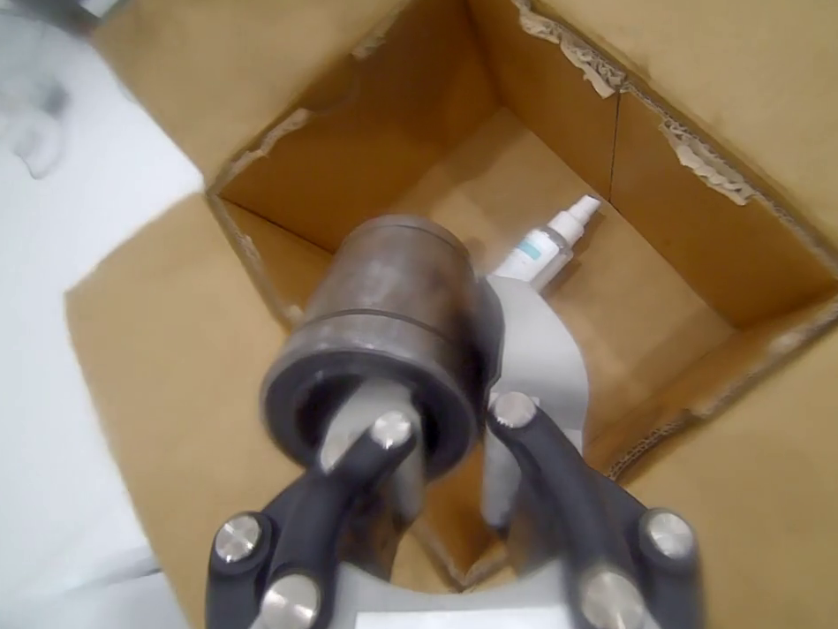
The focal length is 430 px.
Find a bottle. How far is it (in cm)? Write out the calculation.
Pixel: (542, 253)
Endpoints: (537, 228), (571, 258)
Size in the image = √((571 - 537)² + (258 - 228)²) = 45 px
True size ≈ 3.6 cm
Distance from the camera = focal length · true size / size in the image = 430 · 3.6 / 45 = 34.4 cm
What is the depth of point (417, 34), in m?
0.288
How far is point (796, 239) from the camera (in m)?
0.183
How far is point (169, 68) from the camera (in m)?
0.272
